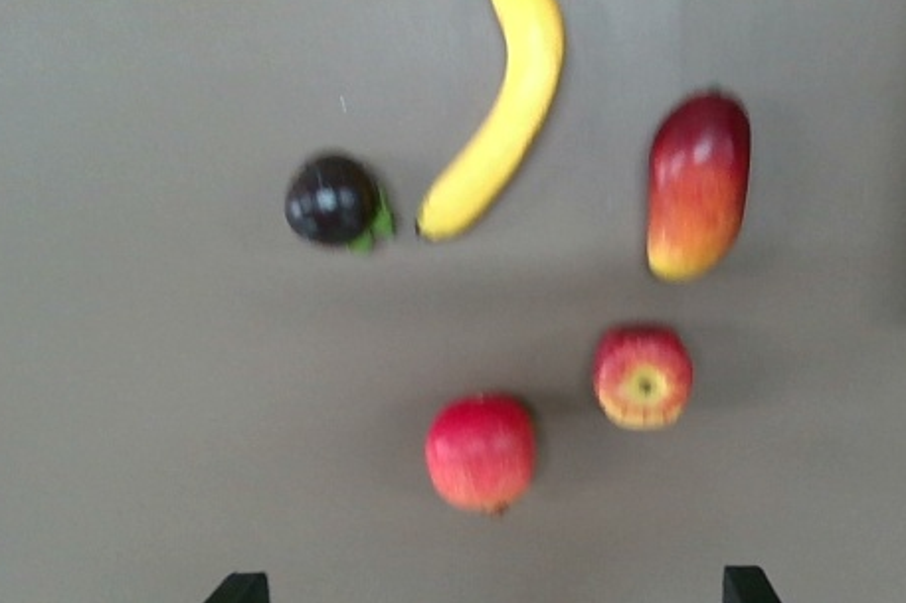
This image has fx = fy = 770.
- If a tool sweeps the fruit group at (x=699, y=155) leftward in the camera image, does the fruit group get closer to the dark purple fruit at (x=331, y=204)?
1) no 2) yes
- 2)
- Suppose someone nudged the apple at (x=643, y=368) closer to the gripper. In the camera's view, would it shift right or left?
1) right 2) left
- 2)
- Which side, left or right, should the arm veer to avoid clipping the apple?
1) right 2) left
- 2)
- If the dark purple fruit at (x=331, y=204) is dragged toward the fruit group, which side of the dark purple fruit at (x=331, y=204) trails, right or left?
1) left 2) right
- 1)
